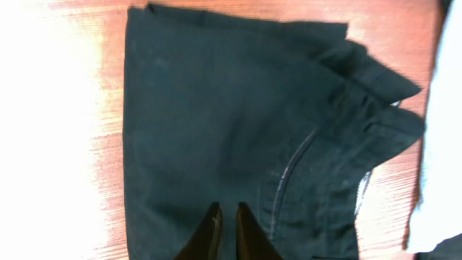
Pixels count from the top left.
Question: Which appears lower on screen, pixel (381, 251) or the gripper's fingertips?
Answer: Pixel (381, 251).

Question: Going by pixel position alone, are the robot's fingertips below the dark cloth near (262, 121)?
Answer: Yes.

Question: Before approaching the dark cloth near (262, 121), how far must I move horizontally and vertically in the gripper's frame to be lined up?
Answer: Right by 3.3cm, down by 2.6cm.

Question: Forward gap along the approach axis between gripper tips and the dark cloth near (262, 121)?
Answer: ~15.1cm.

